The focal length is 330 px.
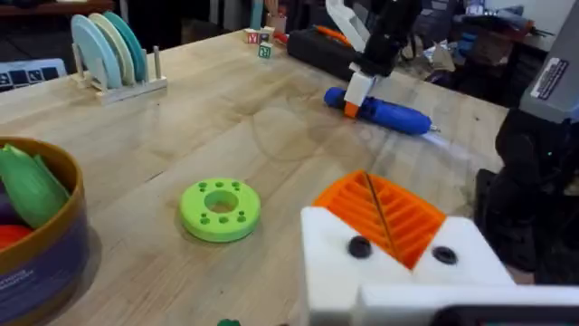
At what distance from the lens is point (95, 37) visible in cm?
48.2

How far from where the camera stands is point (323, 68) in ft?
2.71

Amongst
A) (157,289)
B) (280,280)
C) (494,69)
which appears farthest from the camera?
(494,69)

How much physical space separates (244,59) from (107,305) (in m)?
0.65

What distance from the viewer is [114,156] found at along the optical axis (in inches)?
16.97

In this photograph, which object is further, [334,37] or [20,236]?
[334,37]

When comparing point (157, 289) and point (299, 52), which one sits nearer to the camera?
point (157, 289)

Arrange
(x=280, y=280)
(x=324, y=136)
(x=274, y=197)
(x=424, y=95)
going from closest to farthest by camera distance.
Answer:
(x=280, y=280) → (x=274, y=197) → (x=324, y=136) → (x=424, y=95)

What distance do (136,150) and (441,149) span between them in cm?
51.4

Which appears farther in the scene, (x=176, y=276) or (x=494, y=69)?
(x=494, y=69)

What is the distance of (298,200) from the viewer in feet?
1.39

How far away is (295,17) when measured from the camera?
5.543ft

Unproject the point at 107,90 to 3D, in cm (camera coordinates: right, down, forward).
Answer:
(-29.1, -12.3, 53.3)

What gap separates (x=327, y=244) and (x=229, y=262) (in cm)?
23.9

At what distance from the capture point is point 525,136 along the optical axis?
370 mm

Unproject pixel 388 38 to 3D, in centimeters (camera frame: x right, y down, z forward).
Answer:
(16.6, -20.9, 53.9)

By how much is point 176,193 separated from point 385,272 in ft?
1.10

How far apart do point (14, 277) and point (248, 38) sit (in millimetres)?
813

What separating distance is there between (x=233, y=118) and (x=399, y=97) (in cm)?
42.8

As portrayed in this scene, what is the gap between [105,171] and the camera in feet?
1.33

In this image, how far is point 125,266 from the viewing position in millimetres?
307

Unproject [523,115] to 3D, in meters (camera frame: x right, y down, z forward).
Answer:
(0.266, -0.057, 0.371)

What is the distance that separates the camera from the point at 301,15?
1691 millimetres
